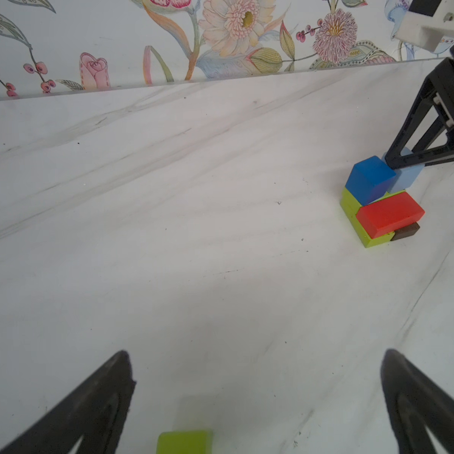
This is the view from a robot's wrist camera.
Which of the dark blue block near (369, 181) and the brown block near (406, 231) is closer to the fingertips of the robot arm?
the dark blue block
How far to the side of the end effector does the red block near (390, 214) lie? (in centimetres) No need to be exact.
14 centimeters to the right
Tell me whether the jaws would still fall short of the red block near (390, 214) once pushed 30 centimeters along their axis.
no
